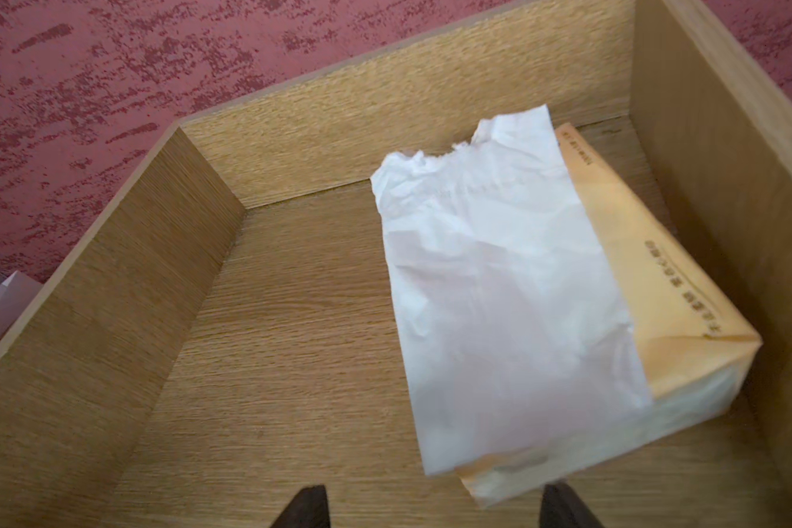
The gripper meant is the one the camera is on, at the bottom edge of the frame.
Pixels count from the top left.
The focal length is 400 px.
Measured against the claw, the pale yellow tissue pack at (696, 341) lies right.
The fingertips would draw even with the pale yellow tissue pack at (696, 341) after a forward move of 3 cm.
